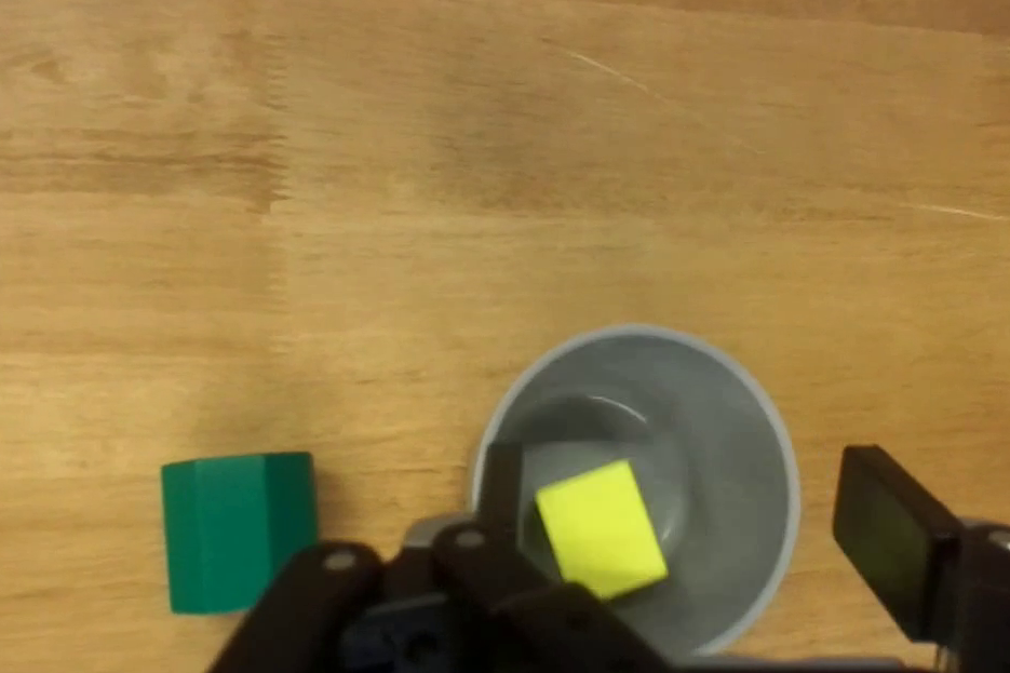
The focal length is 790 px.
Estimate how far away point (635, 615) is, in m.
0.227
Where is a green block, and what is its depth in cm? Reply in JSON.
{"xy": [237, 498], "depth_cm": 19.6}
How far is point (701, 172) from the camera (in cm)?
27.6
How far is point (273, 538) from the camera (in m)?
0.199
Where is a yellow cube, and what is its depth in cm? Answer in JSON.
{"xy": [592, 509], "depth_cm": 21.5}
